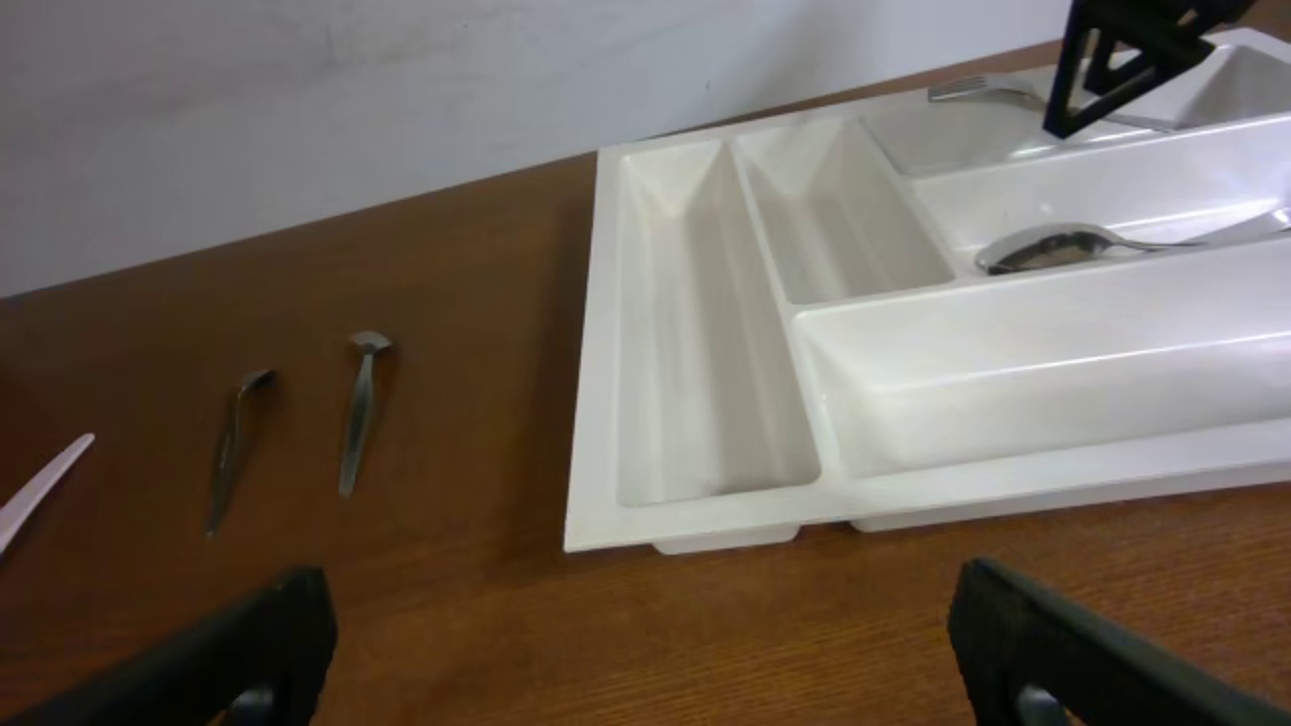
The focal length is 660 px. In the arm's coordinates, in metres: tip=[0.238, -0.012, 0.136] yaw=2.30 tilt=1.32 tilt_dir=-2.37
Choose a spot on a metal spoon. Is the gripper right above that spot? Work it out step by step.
Metal spoon: pixel (370, 341)
Going straight down, the gripper lands: below the image
Offset right in the image ≈ -0.201 m
Offset up in the image ≈ 0.271 m
Image right, in the arm's axes = (cos(yaw), sin(yaw)) = (cos(2.30), sin(2.30)) = (-0.666, 0.746)
Image up, in the arm's axes = (-sin(yaw), cos(yaw)) = (-0.746, -0.666)
Move = offset right · image right + offset up · image up = -0.201 · (-0.666, 0.746) + 0.271 · (-0.746, -0.666) = (-0.068, -0.330) m
New position = tip + move = (0.238, -0.012) + (-0.068, -0.330) = (0.170, -0.342) m
Distance to move = √((-0.068)² + (-0.330)²) = 0.337 m
Lined up (within 0.02 m)? 0.337 ≥ 0.02, so no
